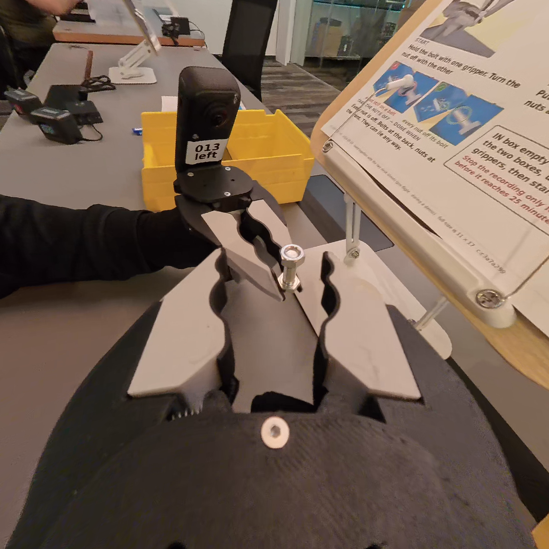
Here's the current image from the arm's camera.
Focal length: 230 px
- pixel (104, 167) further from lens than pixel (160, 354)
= yes
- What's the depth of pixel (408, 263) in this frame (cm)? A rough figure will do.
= 39
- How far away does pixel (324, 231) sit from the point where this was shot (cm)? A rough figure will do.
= 43
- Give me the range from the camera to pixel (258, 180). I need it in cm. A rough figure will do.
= 40
